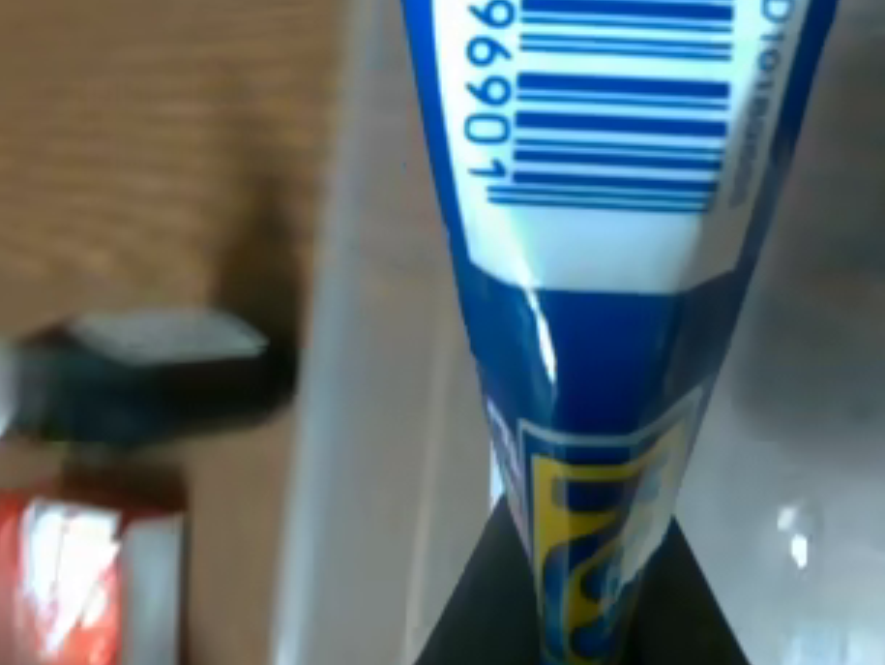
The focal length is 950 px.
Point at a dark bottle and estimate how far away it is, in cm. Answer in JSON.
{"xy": [117, 381], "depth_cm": 26.4}
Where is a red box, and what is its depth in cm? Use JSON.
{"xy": [85, 553], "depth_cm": 32.1}
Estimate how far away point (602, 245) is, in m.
0.060
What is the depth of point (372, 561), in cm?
29.4
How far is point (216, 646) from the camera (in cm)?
33.0
